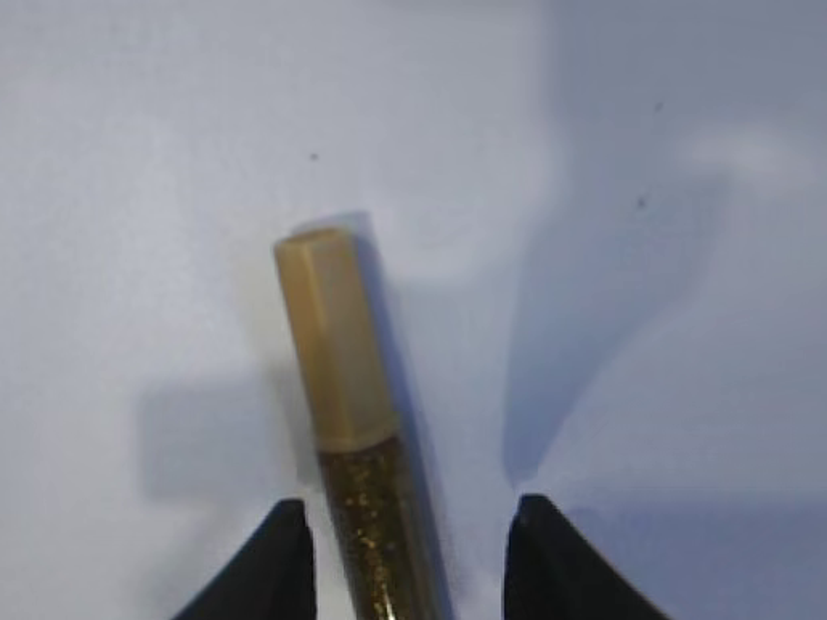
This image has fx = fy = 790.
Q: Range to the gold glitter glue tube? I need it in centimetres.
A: ~12.4cm
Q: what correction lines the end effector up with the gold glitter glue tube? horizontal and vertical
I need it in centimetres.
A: left 0.6cm, down 0.3cm
